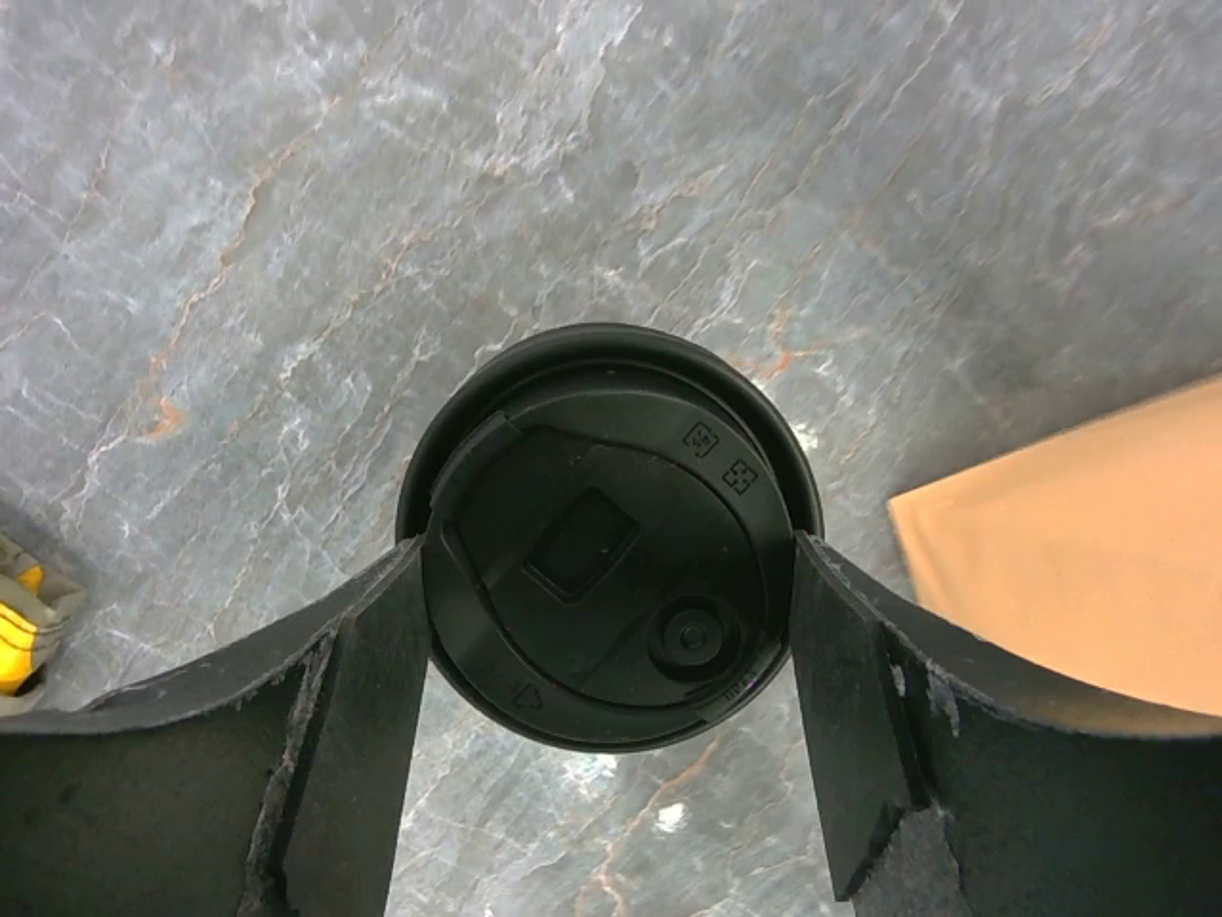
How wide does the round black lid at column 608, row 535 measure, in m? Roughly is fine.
Somewhere near 0.08 meters.
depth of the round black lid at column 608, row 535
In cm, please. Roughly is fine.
Approximately 14 centimeters.
